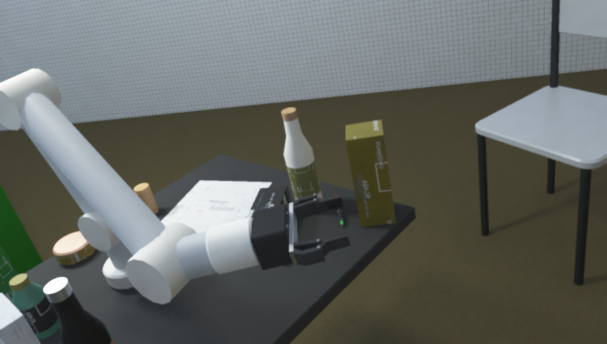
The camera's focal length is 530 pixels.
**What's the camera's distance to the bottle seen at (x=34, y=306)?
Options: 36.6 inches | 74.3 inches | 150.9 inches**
36.6 inches

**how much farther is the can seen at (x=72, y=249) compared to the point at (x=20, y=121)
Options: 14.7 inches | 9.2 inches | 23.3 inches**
9.2 inches

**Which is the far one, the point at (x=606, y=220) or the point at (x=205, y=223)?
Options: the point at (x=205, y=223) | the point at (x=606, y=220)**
the point at (x=606, y=220)

